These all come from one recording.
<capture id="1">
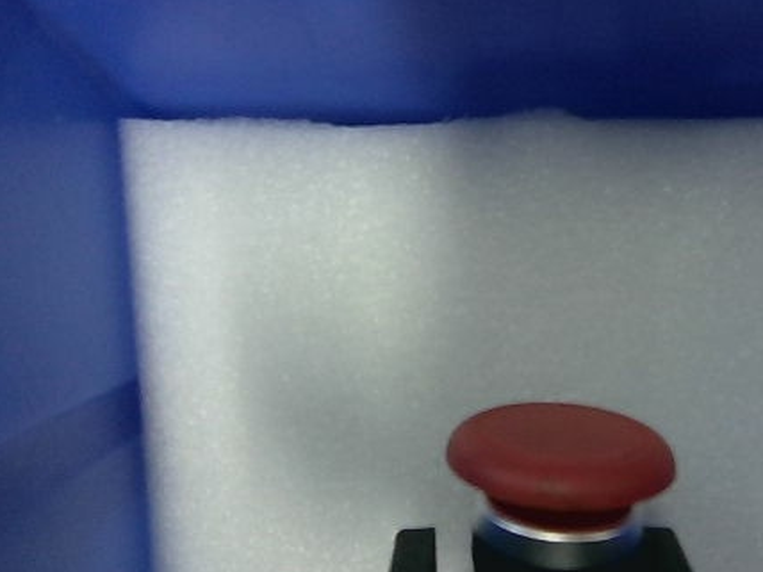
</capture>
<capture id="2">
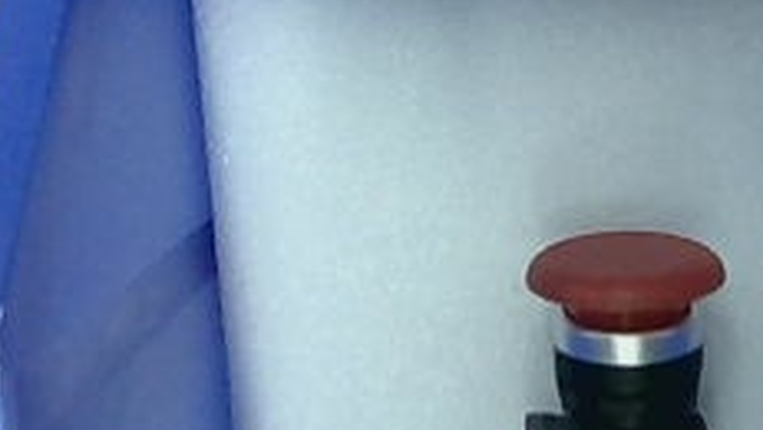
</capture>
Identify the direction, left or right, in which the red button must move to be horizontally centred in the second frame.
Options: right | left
left
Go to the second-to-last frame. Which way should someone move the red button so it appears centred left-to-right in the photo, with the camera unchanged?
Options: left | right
left
